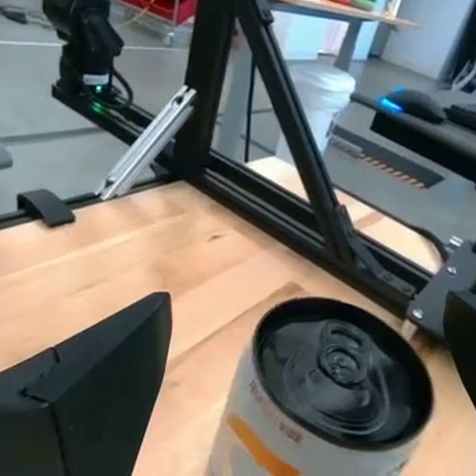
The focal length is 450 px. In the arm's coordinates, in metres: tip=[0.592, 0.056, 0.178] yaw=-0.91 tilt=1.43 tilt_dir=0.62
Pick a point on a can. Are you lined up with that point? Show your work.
Can: pixel (332, 395)
Where the gripper would land if lowered straight down: (285, 375)
Error right in the image ≈ 0.013 m
Error up in the image ≈ -0.004 m
Image right, in the arm's axes = (cos(yaw), sin(yaw)) = (cos(-0.91), sin(-0.91)) = (0.614, -0.790)
Image up, in the arm's axes = (-sin(yaw), cos(yaw)) = (0.790, 0.614)
Move = error right * image right + error up * image up = 0.013 * (0.614, -0.790) + (-0.004) * (0.790, 0.614) = (0.005, -0.013) m
Target = tip + move = (0.592, 0.056) + (0.005, -0.013) = (0.597, 0.043) m
Distance to move = sqrt(0.005^2 + (-0.013)^2) = 0.014 m
Lined up (within 0.02 m)? 0.014 < 0.02, so yes
